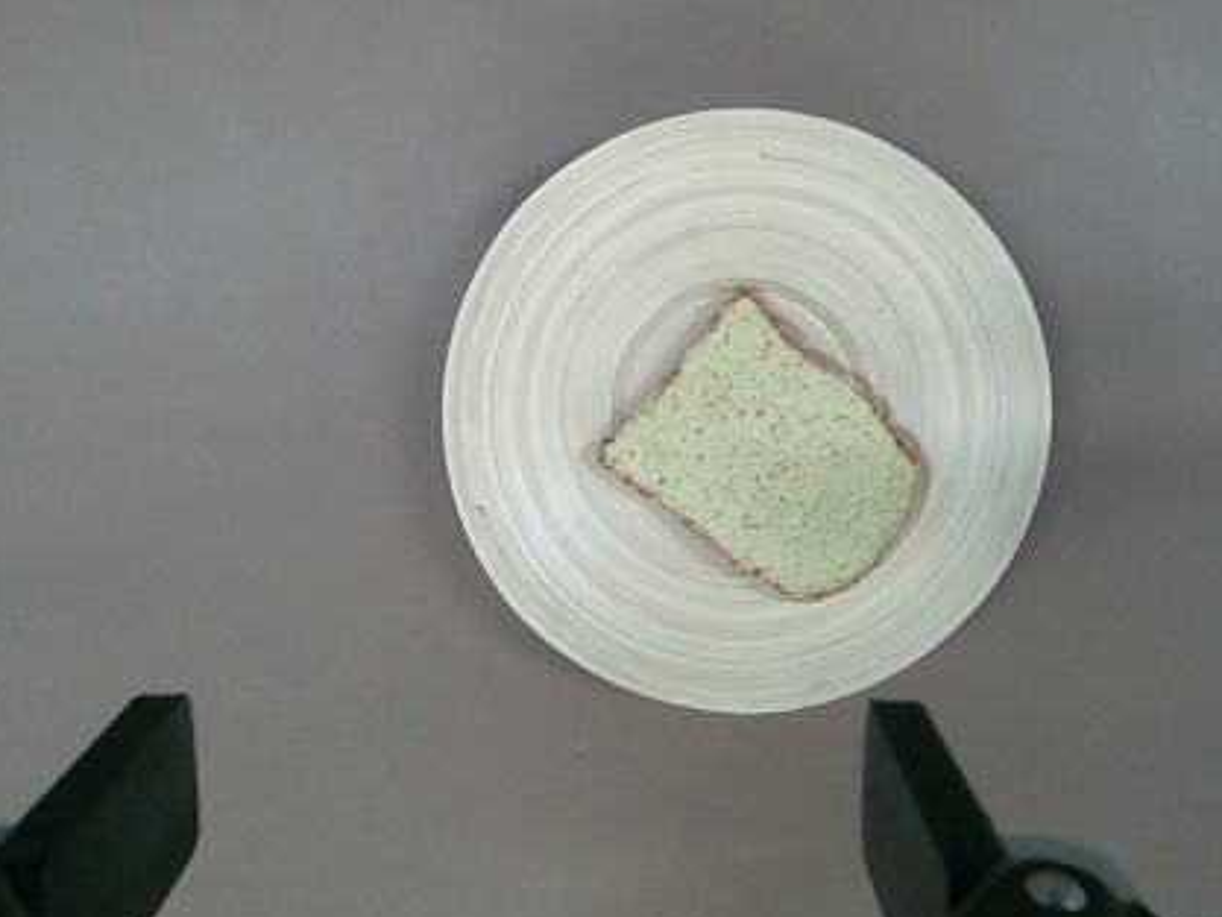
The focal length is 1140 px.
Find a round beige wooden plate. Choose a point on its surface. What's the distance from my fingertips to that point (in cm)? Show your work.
Where the fingertips would meet: at (529, 767), depth ≈ 16.4 cm
Round beige wooden plate: at (863, 250), depth ≈ 57.6 cm
Ahead = object depth - fingertip depth = 57.6 - 16.4 = 41.2 cm
Right of the fingertips ≈ 14.3 cm
Down from the fingertips ≈ -10.7 cm
Distance = sqrt(ahead^2 + right^2 + down^2) = sqrt(41.2^2 + 14.3^2 + (-10.7)^2) = 44.9 cm
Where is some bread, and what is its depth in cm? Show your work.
Position in the image: (757, 440)
Edge pixels: (668, 373), (886, 555)
Apparent size = sqrt((886 - 668)^2 + (555 - 373)^2) = 284 px
Real size ≈ 14.3 cm
Depth = focal length * real size / apparent size = 1140 * 14.3 / 284 = 57.4 cm
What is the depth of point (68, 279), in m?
0.615
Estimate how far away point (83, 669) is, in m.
0.630
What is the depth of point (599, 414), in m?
0.599
